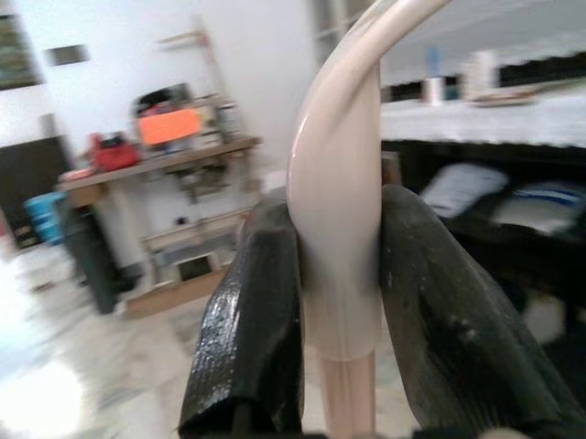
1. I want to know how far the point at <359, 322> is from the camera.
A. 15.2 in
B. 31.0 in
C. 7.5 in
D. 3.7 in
D
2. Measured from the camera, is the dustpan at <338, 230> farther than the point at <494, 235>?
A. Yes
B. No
B
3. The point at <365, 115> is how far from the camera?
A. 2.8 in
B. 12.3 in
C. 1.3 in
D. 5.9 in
A
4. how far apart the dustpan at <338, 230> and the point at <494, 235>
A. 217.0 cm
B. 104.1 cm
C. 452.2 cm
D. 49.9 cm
B
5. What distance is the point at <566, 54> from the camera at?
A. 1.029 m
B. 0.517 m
A
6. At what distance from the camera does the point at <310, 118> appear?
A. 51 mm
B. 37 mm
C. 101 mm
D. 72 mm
D
